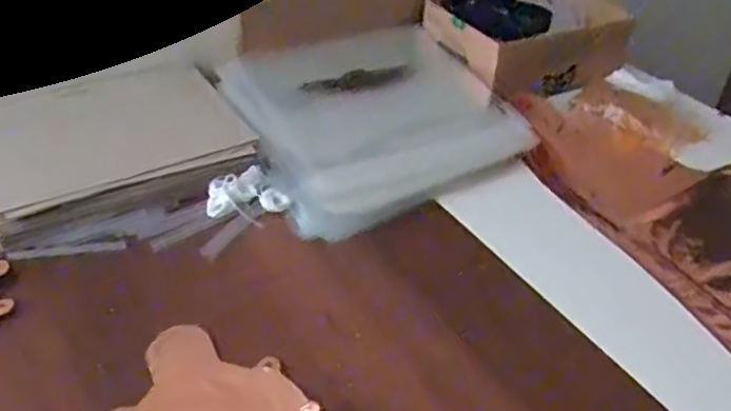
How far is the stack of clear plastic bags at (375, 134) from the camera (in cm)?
59.7
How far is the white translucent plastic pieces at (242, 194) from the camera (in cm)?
52.5
